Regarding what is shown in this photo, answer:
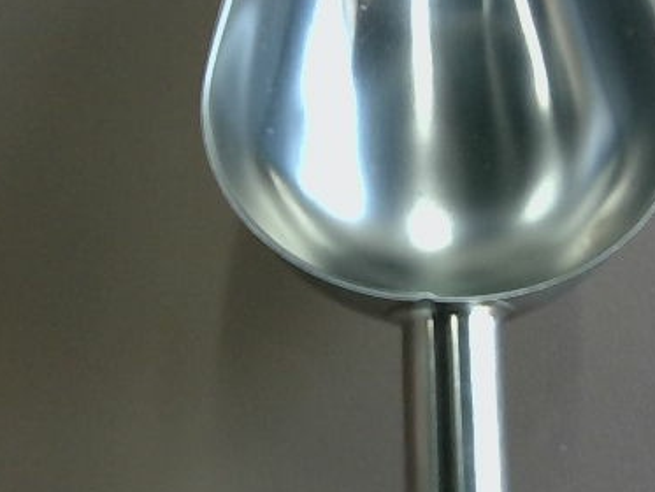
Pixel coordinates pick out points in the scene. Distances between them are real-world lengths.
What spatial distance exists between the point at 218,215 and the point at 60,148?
4.9 cm

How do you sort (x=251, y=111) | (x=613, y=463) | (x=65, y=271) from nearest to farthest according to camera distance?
(x=251, y=111) < (x=613, y=463) < (x=65, y=271)

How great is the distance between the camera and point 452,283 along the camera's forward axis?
0.152m

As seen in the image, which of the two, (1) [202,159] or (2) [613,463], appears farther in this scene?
(1) [202,159]

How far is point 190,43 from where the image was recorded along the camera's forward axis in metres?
0.233

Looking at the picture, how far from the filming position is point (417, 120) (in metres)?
0.162

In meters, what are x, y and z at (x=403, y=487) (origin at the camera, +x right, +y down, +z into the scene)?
(0.019, 0.061, 0.206)

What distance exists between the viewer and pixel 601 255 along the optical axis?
0.478 feet

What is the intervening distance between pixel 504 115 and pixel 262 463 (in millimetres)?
108

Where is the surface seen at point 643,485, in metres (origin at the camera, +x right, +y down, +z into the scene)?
(0.079, 0.060, 0.199)

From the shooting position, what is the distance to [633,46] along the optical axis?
16.8cm

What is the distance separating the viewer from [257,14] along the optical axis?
16.3cm

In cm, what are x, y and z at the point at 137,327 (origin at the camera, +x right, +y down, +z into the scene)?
(-5.0, 2.1, 22.0)

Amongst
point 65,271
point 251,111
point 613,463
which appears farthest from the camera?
point 65,271

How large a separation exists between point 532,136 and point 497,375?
0.196ft

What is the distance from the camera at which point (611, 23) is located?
0.555ft

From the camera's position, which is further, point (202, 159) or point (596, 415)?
point (202, 159)

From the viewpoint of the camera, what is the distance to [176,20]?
23.5 centimetres

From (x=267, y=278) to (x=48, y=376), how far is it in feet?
0.205

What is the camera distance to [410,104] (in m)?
0.162

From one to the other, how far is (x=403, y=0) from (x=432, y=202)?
43 mm

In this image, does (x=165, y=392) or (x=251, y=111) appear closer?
(x=251, y=111)

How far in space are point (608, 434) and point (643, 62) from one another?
0.094 metres
